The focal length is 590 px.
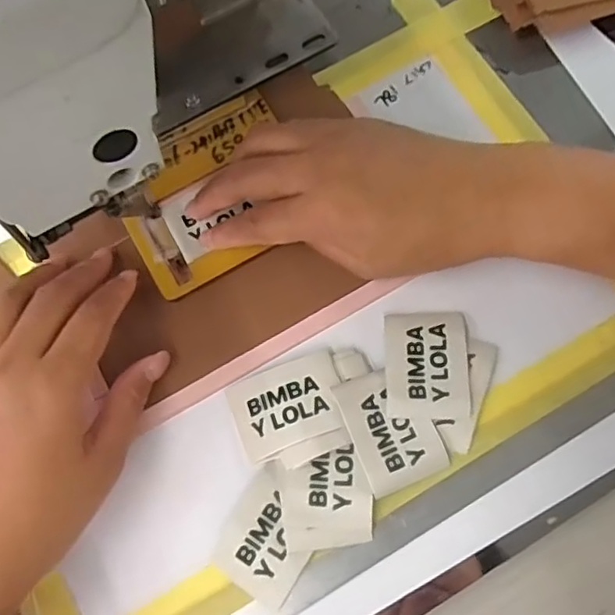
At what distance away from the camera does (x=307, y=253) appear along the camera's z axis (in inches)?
12.62

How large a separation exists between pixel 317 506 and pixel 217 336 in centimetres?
10.1

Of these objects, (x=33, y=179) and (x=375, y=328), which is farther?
(x=375, y=328)

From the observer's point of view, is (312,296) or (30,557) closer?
(30,557)

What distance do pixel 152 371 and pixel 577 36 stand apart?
1.039 ft

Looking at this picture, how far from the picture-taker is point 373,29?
0.373 meters

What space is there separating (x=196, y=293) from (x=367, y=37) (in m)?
0.195

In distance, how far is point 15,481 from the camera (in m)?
0.238

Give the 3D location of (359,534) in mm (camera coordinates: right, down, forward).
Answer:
(24, 106, 278)

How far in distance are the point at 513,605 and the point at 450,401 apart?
0.101 metres

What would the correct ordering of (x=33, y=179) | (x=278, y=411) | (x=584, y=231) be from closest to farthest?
(x=33, y=179)
(x=584, y=231)
(x=278, y=411)

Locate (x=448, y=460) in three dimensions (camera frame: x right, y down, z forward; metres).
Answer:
(0.068, 0.074, 0.288)

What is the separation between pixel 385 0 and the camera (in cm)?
37.8

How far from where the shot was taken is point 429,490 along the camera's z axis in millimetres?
287

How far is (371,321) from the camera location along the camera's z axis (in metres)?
0.312

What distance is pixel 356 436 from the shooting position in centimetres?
28.5

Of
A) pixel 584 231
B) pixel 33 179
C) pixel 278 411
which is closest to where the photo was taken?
pixel 33 179

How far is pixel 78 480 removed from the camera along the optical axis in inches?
10.10

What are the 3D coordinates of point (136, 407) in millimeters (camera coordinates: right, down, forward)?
(-82, 48, 287)

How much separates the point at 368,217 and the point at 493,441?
4.96 inches

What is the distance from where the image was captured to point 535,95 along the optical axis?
1.152 feet

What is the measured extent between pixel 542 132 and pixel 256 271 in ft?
0.598
